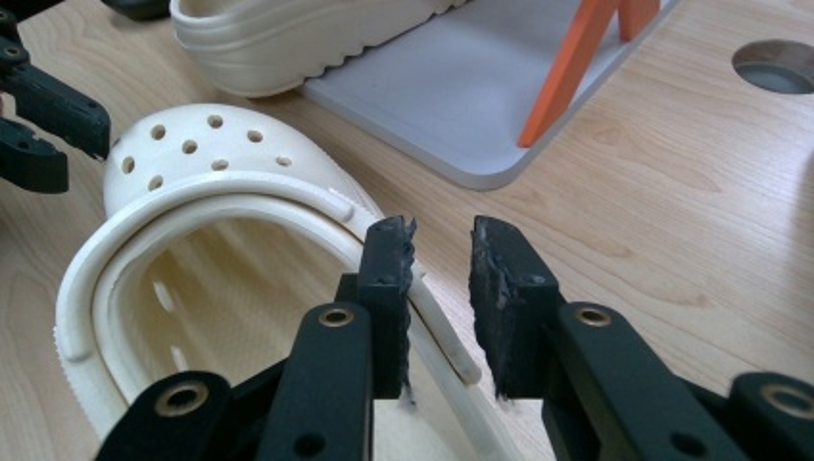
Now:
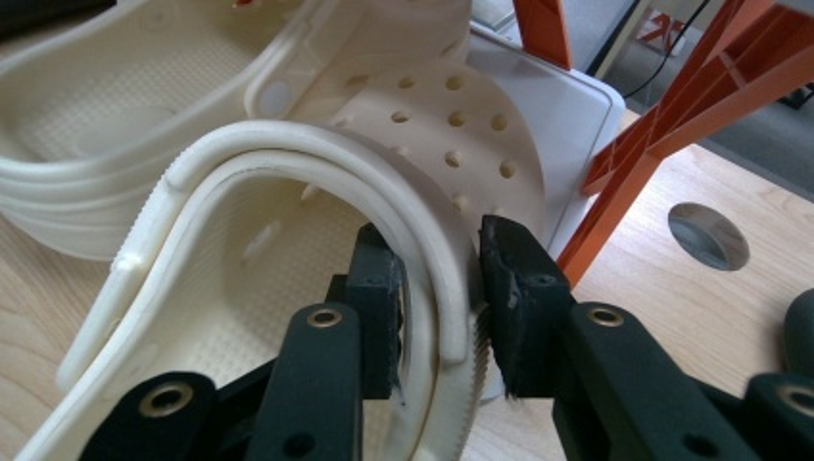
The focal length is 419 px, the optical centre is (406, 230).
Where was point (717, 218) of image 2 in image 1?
[807, 52]
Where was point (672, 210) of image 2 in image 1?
[745, 51]
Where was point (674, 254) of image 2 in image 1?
[728, 84]
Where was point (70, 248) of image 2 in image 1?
[225, 84]
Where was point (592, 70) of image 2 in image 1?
out of view
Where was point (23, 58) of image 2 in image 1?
out of view
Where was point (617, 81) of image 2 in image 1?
out of view
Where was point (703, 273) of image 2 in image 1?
[762, 98]
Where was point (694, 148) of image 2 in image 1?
out of view
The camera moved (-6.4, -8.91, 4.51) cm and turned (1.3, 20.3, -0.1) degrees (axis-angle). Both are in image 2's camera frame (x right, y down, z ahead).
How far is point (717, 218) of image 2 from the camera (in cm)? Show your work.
Match in image 1: (807, 52)
Lens distortion: small
Without the rotation = (807, 52) rotated by (-1.3, -20.3, 0.1) degrees = (586, 100)
Disparity in x = 586 - 717 = -131 px
Pixels from centre = 586 - 406 = 180 px
Depth = (focal length * move right - pixels from centre * move ahead) / disparity = (419 * (-6.4) - 180 * 4.51) / (-131) = (-2681.6 - 811.8) / (-131) = -3493.4 / (-131) = 26.7 cm
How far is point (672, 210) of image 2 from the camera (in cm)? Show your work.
Match in image 1: (745, 51)
Lens distortion: small
Without the rotation = (745, 51) rotated by (-1.3, -20.3, 0.1) degrees = (546, 93)
Disparity in x = 546 - 672 = -126 px
Pixels from centre = 546 - 406 = 140 px
Depth = (focal length * move right - pixels from centre * move ahead) / disparity = (419 * (-6.4) - 140 * 4.51) / (-126) = (-2681.6 - 631.4) / (-126) = -3313 / (-126) = 26.3 cm
